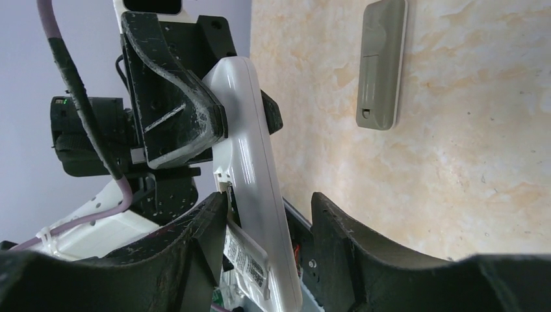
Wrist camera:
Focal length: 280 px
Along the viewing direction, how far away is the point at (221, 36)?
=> Depth: 197 mm.
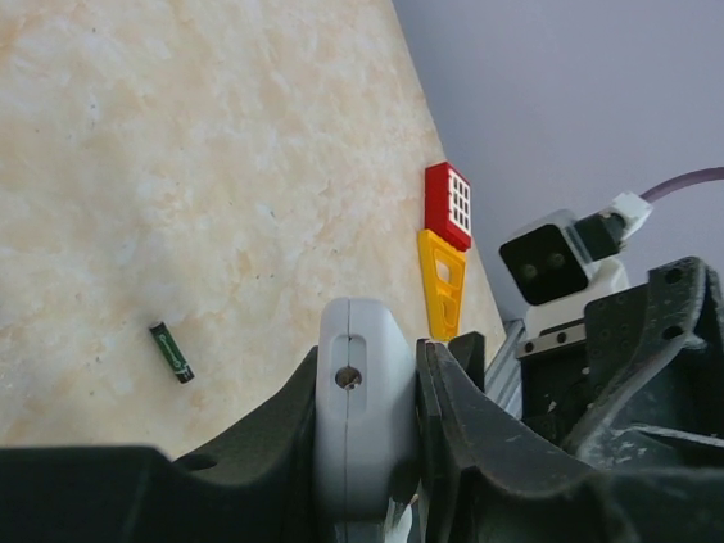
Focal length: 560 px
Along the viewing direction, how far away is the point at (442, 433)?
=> Depth: 93 mm.
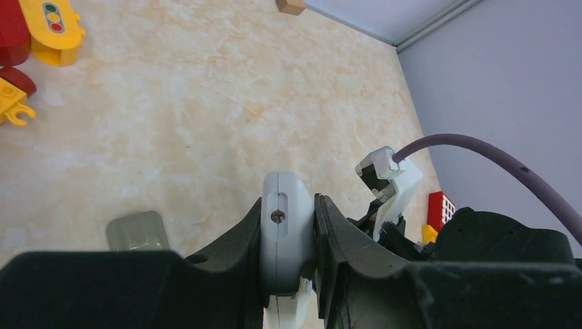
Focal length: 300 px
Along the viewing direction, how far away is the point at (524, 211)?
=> Depth: 679 mm.
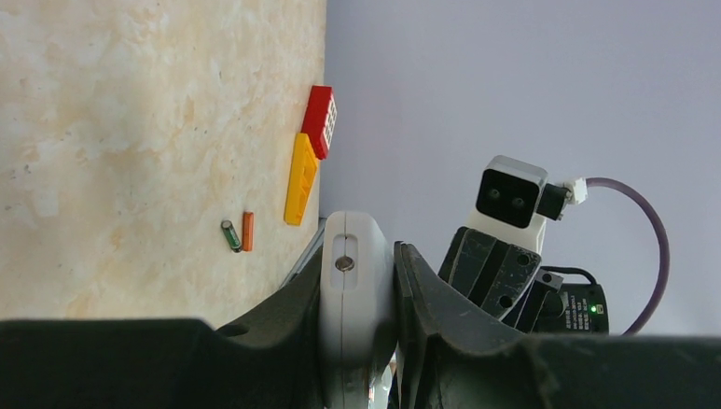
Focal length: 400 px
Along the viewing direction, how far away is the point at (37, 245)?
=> Depth: 199 mm.
